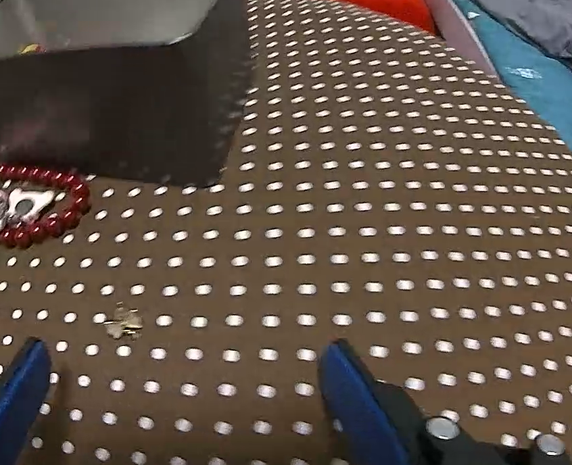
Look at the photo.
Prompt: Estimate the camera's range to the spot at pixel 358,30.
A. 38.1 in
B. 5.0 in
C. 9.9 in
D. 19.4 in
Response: C. 9.9 in

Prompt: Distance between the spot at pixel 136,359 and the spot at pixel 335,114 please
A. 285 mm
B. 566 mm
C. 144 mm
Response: C. 144 mm

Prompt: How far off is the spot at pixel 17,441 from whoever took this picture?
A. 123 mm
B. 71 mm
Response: B. 71 mm

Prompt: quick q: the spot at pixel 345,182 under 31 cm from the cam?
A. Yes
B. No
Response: A. Yes

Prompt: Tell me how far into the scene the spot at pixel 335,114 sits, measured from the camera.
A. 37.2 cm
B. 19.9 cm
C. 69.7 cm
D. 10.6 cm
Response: B. 19.9 cm

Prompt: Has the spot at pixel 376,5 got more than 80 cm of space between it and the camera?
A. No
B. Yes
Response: B. Yes

